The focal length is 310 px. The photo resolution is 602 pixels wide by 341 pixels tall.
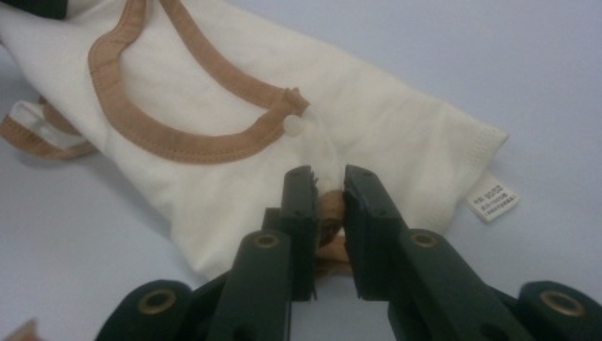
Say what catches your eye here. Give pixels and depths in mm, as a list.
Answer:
- cream garment [369,128]: 151 mm
- small white label [491,198]: 141 mm

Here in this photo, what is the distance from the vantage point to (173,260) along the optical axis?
0.14 m

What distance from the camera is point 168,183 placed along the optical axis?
5.42 inches

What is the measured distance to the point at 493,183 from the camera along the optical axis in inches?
5.69

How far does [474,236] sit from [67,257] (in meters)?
0.19

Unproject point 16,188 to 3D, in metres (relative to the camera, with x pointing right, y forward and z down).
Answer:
(-0.156, 0.168, 0.010)

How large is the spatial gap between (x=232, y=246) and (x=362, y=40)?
156 millimetres

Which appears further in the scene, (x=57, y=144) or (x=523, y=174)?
(x=57, y=144)

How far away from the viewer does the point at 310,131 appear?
0.483ft

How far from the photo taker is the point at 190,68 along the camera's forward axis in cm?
18.4

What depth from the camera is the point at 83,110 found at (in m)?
0.16

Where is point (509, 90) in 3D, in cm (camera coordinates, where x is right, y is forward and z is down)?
(11.6, 17.1, -4.5)

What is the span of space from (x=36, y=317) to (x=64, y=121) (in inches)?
3.81

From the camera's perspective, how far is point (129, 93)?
0.562 ft

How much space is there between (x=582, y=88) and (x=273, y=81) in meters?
0.17

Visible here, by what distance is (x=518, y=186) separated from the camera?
0.14 m

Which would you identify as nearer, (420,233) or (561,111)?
(420,233)

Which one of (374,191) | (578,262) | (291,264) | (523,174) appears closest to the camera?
(291,264)
